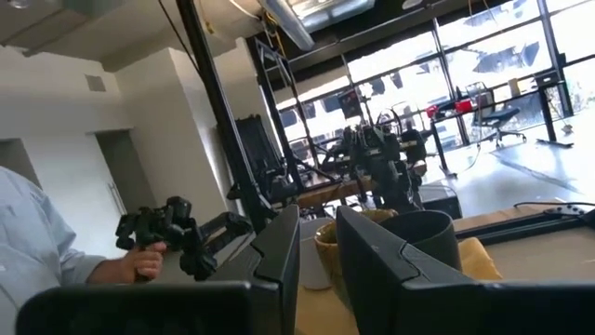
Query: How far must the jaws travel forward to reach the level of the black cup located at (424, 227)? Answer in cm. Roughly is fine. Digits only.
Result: 16
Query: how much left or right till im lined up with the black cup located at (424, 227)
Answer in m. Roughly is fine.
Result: right 0.11
